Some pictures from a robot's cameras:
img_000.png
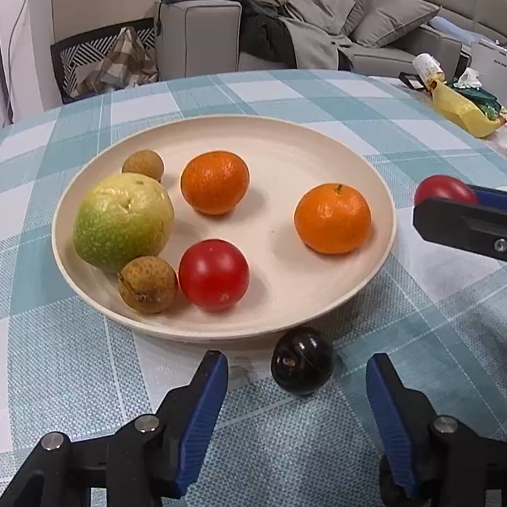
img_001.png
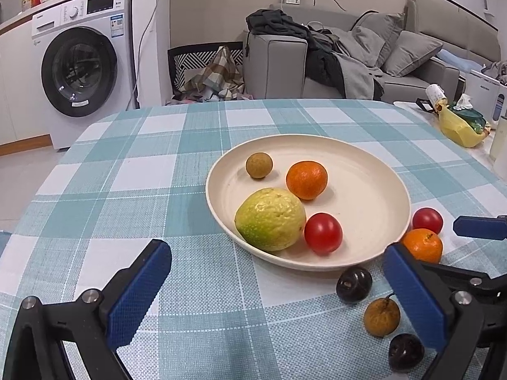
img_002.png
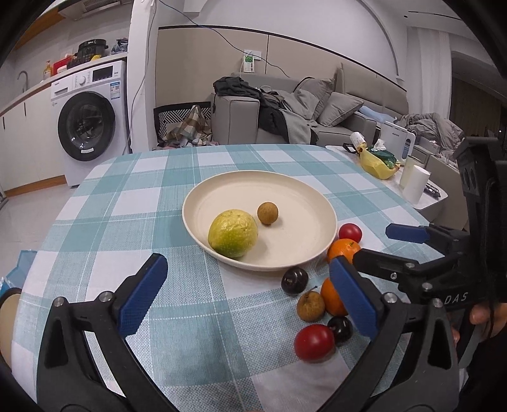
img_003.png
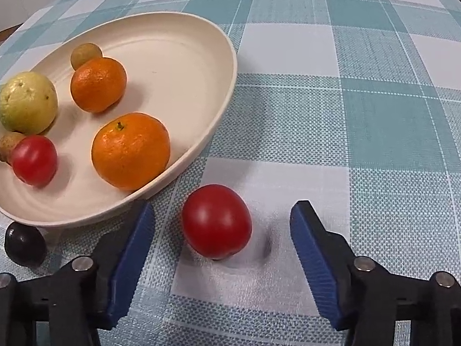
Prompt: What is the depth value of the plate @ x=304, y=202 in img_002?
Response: Seen from the camera, the plate @ x=304, y=202 in img_002 lies at a depth of 11.5 inches.

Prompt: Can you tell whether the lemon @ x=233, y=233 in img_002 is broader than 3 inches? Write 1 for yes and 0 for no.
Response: 0

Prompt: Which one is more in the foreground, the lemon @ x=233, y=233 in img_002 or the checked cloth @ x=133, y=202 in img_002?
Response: Of the lemon @ x=233, y=233 in img_002 and the checked cloth @ x=133, y=202 in img_002, the one in front from the camera's view is the lemon.

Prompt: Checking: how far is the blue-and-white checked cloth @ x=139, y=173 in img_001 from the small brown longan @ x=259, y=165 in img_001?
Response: From the blue-and-white checked cloth @ x=139, y=173 in img_001 to the small brown longan @ x=259, y=165 in img_001 it is 5.9 inches.

